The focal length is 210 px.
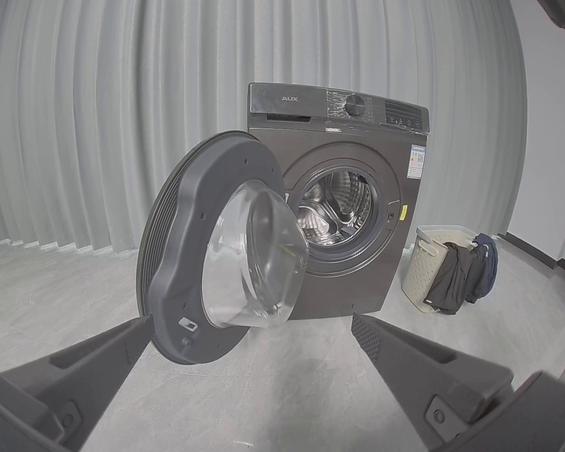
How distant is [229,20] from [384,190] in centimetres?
107.8

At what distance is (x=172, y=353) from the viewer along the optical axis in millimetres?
248

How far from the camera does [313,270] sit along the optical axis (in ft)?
2.406

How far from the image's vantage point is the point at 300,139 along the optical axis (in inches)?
21.74

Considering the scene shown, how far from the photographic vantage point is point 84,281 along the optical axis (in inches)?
31.59

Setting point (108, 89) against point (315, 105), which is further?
point (108, 89)

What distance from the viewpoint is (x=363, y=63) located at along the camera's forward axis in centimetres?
98.2

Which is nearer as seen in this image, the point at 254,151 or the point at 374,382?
the point at 254,151

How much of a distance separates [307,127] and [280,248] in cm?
36.3

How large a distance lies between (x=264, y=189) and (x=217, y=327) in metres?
0.256

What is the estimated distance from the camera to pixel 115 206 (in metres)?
0.987

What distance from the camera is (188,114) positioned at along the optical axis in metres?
0.906

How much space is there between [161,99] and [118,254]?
3.225ft

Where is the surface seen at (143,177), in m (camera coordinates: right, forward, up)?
(-0.747, 0.956, 0.260)

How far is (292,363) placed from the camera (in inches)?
25.76

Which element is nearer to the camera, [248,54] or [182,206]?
[182,206]

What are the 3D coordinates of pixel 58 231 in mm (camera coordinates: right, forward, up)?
(-1532, 948, -65)

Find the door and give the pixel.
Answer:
(217, 251)
